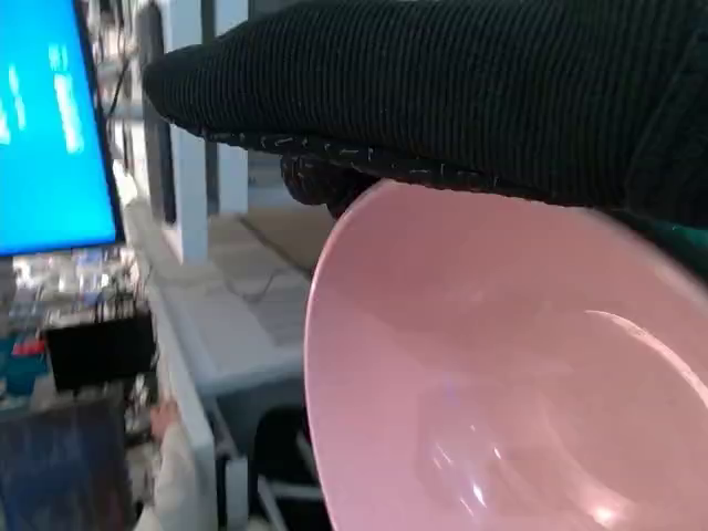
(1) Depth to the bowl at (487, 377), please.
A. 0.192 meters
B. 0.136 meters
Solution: A
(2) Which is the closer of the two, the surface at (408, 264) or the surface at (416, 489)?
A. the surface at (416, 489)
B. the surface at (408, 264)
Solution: B
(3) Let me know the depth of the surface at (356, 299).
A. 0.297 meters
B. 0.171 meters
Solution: B
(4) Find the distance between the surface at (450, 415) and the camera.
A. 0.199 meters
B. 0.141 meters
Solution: A
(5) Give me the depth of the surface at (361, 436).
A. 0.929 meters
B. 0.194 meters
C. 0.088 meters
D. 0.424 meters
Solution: B
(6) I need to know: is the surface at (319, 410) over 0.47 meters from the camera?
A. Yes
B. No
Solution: B
